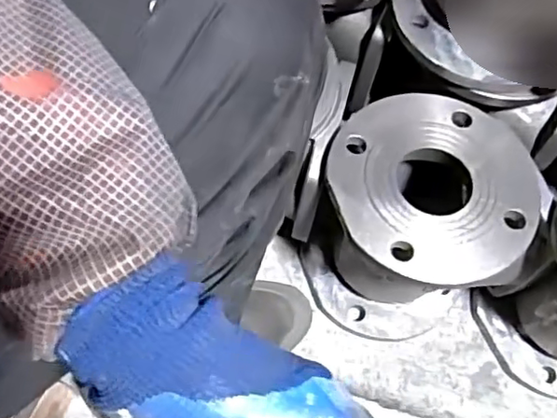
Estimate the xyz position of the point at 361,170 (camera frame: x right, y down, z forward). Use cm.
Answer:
(7.0, -3.3, 52.1)

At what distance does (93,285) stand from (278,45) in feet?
0.47

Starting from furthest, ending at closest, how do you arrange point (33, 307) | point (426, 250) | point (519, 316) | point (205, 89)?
1. point (519, 316)
2. point (426, 250)
3. point (205, 89)
4. point (33, 307)

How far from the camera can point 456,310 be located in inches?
26.62

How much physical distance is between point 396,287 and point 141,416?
421 millimetres

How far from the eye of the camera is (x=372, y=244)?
500 millimetres

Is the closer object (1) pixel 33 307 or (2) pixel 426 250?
(1) pixel 33 307

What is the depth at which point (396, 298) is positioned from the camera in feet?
2.10

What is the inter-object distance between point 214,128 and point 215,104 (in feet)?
0.04

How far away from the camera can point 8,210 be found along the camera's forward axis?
0.21 metres

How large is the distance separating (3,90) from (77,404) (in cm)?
47.5

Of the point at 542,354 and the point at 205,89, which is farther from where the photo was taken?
the point at 542,354

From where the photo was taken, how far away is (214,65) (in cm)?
27.5

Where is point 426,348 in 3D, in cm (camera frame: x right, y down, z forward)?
(15.7, 14.8, 66.1)

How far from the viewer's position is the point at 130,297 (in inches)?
8.53

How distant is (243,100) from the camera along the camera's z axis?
283 mm

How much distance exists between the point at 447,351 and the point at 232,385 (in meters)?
0.50

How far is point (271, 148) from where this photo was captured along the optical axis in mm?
292

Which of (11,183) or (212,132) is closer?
(11,183)

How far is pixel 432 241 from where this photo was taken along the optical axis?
50.1 cm

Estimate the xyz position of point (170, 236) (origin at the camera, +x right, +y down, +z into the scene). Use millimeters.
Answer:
(-38, 10, 215)

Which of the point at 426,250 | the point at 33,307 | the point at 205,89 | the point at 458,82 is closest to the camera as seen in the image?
the point at 33,307
